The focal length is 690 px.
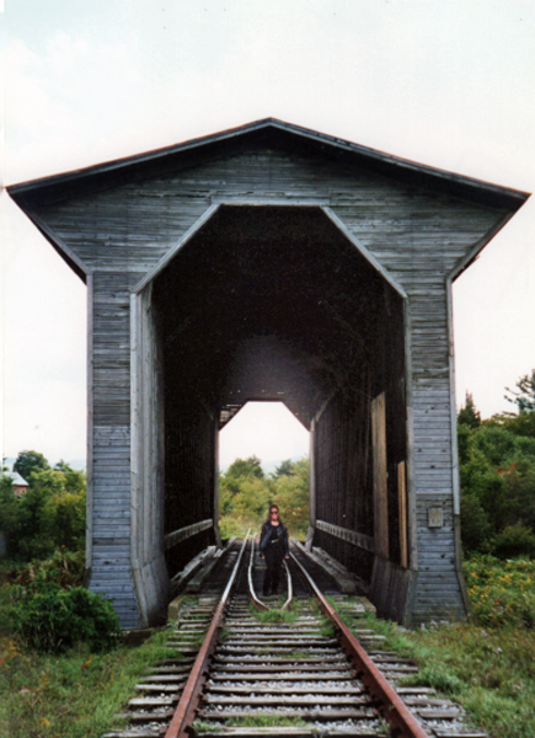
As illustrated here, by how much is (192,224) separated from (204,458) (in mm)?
13526

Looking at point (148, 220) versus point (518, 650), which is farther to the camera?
point (148, 220)

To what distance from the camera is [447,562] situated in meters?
9.28

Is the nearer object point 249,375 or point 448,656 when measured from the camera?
point 448,656

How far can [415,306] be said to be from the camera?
31.9 feet

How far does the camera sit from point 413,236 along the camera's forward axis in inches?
390

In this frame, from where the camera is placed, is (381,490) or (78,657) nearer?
(78,657)

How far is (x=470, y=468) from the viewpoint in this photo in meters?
22.4

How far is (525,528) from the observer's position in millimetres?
20172

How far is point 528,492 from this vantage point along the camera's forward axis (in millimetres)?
23141

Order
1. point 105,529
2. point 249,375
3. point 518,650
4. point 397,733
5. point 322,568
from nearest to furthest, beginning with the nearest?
point 397,733
point 518,650
point 105,529
point 322,568
point 249,375

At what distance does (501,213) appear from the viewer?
9.89 m

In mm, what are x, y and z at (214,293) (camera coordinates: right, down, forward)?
(-1069, -1529, 13930)

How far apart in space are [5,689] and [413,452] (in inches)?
227

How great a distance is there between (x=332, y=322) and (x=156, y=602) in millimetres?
6987

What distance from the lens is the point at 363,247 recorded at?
32.1ft

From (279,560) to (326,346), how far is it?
6356mm

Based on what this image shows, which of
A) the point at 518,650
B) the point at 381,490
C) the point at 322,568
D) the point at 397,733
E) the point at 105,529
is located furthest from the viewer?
the point at 322,568

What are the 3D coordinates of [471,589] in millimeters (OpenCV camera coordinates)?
(3373, 3648, 11383)

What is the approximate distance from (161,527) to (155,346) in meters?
2.99

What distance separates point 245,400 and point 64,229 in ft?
52.1

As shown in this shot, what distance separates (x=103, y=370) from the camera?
9.44m

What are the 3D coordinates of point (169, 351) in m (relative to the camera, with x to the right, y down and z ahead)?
(-1.86, -0.34, 13.02)
